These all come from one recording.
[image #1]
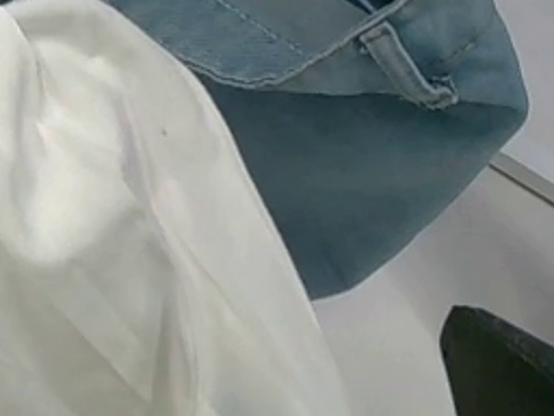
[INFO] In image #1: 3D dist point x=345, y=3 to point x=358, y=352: 30 cm.
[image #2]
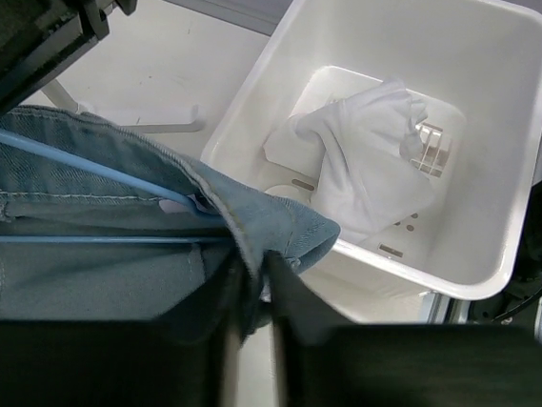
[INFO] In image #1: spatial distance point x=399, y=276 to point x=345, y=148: 28 cm.
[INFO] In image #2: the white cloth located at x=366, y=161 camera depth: 39 cm.
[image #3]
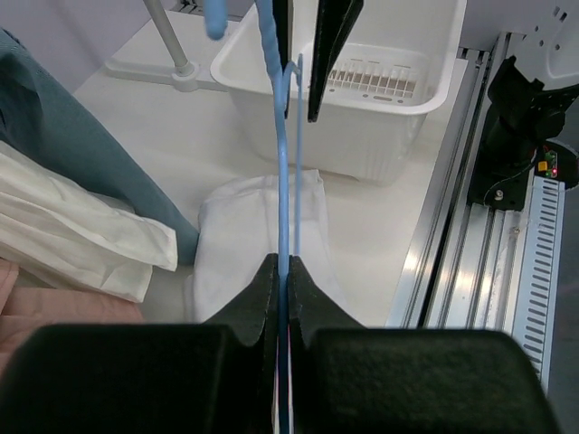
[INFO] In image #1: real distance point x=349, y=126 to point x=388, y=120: 2 cm.
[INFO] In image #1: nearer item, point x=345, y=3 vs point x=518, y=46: Point x=345, y=3.
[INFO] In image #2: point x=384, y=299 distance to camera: 45 cm.
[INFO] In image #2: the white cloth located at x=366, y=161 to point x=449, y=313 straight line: 22 cm.
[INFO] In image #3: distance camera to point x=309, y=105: 19 cm.
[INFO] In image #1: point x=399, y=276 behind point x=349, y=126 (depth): 27 cm.
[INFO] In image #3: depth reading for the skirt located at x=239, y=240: 45 cm.
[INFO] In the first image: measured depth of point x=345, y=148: 38 cm.
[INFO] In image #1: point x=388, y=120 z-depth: 36 cm.
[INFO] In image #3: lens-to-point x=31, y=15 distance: 60 cm.
